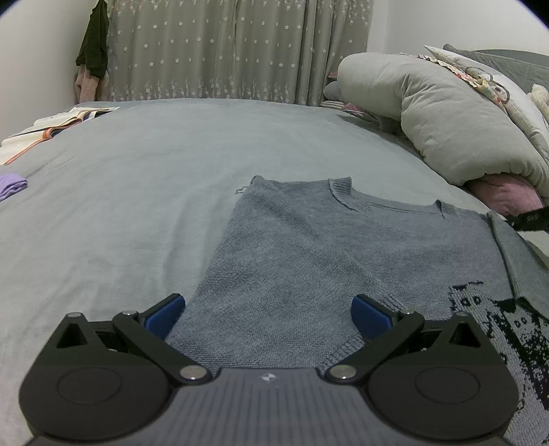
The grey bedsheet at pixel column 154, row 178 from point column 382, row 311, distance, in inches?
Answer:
Looks like 10.5 in.
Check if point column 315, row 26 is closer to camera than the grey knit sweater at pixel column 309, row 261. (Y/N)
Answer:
N
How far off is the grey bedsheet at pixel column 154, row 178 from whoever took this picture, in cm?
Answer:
It's about 27.1 cm away.
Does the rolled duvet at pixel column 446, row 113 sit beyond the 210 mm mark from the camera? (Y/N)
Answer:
Y
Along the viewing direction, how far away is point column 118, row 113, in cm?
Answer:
Estimated at 72.1 cm.
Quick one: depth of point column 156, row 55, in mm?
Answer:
I'd estimate 1569 mm.
